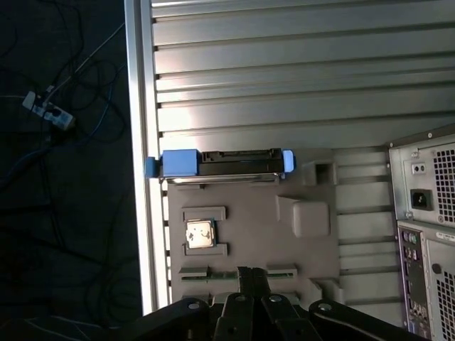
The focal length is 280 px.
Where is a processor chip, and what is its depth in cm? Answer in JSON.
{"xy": [199, 234], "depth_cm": 35.5}
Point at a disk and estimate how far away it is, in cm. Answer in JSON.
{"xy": [220, 163], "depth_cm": 22.0}
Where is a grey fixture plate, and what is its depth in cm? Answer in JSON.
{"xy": [312, 249], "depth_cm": 36.4}
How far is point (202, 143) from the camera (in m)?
0.379
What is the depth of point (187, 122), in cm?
38.0
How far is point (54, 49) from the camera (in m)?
1.246
